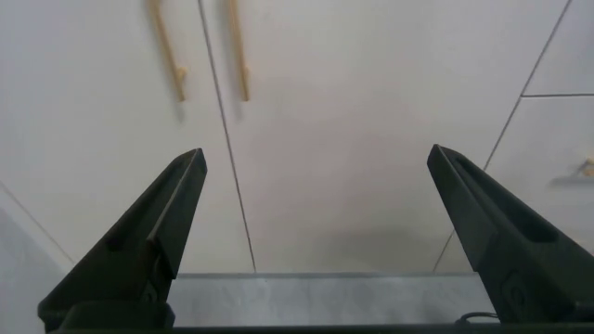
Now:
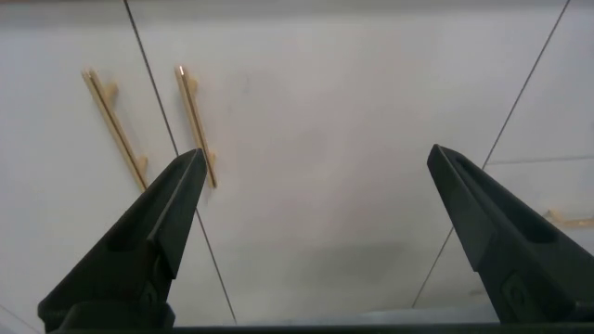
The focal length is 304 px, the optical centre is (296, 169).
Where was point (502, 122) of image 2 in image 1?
[537, 45]
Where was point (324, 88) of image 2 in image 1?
out of view
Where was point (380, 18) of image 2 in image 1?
out of view
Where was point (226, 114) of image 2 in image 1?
[263, 23]
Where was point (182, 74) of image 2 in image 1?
out of view
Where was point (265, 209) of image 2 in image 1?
[294, 138]
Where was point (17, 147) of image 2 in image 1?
[72, 52]
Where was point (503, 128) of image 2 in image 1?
[538, 54]
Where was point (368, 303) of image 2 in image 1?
[390, 267]
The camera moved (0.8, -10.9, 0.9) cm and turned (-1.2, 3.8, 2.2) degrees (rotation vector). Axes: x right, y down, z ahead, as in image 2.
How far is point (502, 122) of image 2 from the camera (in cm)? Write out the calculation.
Same point in image 1: (537, 45)
Lens distortion: small
With the camera's turn undone = (537, 45) rotated by (1.2, -3.8, -2.2) degrees = (503, 35)
Parallax in y = 35 - 122 = -87 px
Pixels from centre = 35 - 169 = -134 px
Depth = (focal length * move down - pixels from centre * move ahead) / parallax = (304 * (-10.9) - (-134) * 0.9) / (-87) = (-3313.6 - (-120.6)) / (-87) = -3193 / (-87) = 36.7 cm
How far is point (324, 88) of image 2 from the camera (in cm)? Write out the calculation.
Same point in image 1: out of view, so can't triangulate
Depth by eye: about 30.7 cm
